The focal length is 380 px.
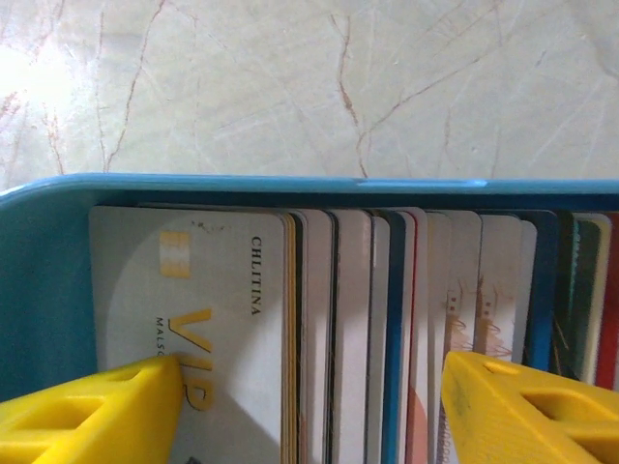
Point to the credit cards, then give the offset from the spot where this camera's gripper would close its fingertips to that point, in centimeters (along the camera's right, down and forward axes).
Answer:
(368, 329), offset (1.4, -1.2, -0.3)

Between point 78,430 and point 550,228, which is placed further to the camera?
point 550,228

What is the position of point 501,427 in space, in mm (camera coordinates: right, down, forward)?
(35, 35, 67)

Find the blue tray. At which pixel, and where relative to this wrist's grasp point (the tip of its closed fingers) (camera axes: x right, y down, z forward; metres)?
(39, 290), offset (-0.065, -0.021, -0.003)

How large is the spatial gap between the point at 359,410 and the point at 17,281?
8.4cm

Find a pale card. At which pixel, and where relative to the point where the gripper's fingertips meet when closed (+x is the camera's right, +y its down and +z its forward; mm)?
(208,280), offset (-24, -24, -5)

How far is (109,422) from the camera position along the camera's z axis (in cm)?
6.4

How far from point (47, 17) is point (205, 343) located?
9.5 centimetres

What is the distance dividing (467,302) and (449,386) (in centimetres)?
2.1

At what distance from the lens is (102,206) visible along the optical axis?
9.1cm

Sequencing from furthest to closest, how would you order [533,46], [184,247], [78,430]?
[533,46]
[184,247]
[78,430]

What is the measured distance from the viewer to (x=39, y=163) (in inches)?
4.09

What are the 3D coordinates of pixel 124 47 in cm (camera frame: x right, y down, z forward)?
(-4.9, -5.0, 10.2)

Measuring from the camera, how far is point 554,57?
0.377 ft

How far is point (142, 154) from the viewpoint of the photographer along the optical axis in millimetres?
106

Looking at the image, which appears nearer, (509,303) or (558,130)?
(509,303)

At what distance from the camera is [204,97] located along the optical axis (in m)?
0.106

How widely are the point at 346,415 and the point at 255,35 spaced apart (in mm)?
104

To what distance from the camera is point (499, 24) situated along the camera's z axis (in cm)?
11.2

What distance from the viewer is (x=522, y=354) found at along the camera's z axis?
3.75 inches
